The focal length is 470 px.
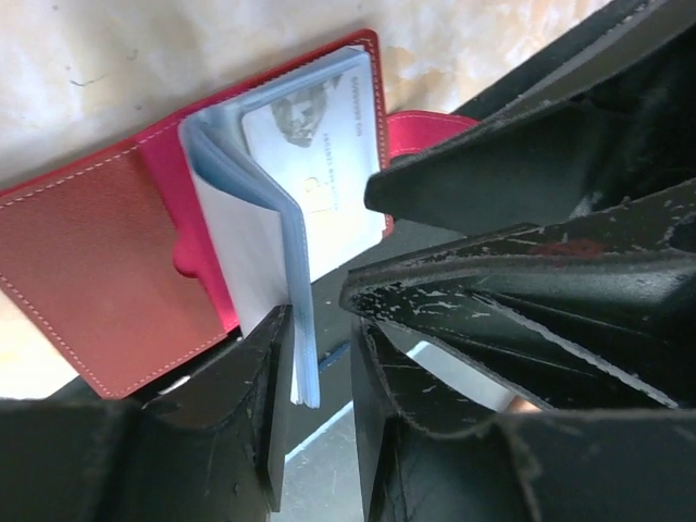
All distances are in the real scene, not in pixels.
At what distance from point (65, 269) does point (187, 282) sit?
4.7 cm

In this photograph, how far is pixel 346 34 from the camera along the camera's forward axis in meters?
0.178

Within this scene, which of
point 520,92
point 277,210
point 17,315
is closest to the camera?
point 277,210

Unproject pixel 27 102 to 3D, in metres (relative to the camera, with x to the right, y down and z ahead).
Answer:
(-0.090, -0.045, 0.125)

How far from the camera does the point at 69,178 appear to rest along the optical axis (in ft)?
0.463

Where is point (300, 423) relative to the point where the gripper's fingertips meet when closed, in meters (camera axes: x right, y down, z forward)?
(-0.020, 0.082, 0.142)

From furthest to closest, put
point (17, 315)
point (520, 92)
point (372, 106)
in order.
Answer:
point (520, 92)
point (372, 106)
point (17, 315)

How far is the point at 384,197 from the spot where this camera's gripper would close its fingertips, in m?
0.045

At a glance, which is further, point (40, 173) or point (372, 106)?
point (372, 106)

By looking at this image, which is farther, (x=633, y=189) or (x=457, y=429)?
(x=633, y=189)

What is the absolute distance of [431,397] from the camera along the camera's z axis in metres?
0.081

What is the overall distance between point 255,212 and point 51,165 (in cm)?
6.6

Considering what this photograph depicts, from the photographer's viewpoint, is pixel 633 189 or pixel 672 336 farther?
pixel 633 189

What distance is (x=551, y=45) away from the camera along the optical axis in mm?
259

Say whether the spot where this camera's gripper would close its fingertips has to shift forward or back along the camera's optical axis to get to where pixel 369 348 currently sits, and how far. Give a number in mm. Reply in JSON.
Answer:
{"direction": "back", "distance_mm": 37}

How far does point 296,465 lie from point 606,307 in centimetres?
26.3

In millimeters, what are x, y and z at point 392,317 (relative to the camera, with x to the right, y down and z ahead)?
(12, 15, 130)

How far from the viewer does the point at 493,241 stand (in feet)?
0.350

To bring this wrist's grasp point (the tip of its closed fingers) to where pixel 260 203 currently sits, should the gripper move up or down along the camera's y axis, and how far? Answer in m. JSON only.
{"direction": "up", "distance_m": 0.035}

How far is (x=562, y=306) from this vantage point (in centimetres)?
10.8

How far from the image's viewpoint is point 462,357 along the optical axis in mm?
128

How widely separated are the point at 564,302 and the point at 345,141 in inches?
4.58

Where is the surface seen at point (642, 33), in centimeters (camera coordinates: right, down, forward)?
(7.0, -5.4, 11.5)

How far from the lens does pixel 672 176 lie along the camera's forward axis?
5.11 inches

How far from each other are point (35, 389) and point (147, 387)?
4.7 centimetres

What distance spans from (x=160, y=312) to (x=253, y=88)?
0.096 m

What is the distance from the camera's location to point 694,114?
11.7 centimetres
